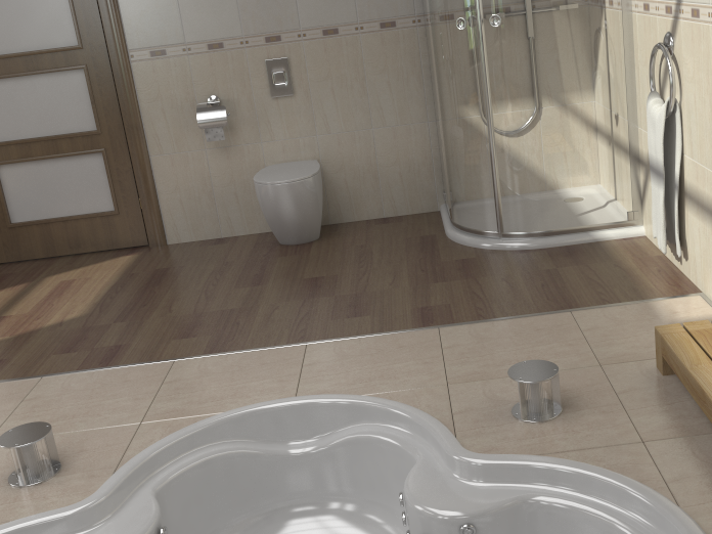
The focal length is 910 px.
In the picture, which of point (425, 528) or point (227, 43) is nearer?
point (425, 528)

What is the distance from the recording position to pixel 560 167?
404 cm

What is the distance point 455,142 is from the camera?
4.25m

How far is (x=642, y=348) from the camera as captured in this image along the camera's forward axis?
2975 mm

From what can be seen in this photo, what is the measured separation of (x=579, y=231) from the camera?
413 centimetres

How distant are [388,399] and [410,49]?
97.0 inches

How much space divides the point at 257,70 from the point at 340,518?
8.75ft

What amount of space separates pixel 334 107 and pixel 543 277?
168 centimetres

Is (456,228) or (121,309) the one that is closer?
(121,309)

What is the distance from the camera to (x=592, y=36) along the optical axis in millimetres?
3858

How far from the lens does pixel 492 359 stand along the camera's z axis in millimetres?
3066

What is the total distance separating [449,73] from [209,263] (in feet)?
5.08

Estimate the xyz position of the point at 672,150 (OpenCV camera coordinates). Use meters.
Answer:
(1.23, -0.45, 3.44)

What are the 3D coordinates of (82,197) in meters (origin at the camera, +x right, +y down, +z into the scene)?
(-1.50, -0.38, 5.09)

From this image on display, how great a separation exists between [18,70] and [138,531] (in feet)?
10.4

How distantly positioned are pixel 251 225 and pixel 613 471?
3119mm

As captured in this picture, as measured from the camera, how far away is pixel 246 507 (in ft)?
9.67

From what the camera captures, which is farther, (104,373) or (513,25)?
(513,25)

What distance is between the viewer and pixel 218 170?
4.98m

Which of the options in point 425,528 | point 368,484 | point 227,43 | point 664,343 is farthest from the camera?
point 227,43

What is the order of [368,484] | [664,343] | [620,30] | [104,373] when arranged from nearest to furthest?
[664,343], [368,484], [104,373], [620,30]

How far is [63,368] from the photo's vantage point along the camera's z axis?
3561 mm

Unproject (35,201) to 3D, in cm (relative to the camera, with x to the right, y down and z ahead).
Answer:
(-175, -36, 510)
